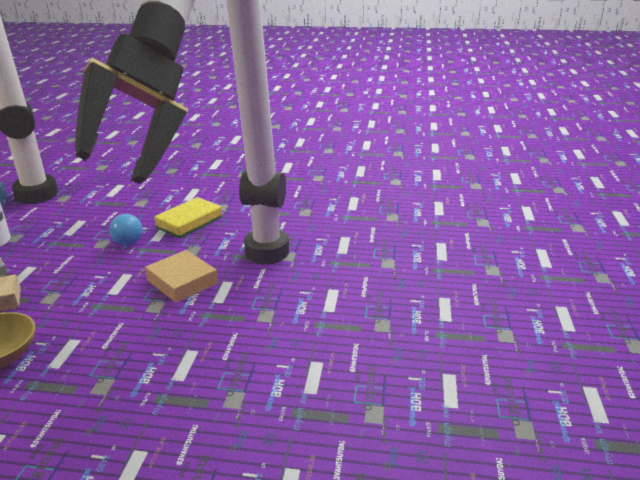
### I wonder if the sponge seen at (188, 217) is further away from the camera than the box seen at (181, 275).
yes

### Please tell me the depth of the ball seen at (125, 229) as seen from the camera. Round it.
103 centimeters

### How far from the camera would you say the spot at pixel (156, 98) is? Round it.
53 centimeters

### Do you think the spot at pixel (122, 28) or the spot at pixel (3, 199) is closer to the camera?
the spot at pixel (3, 199)

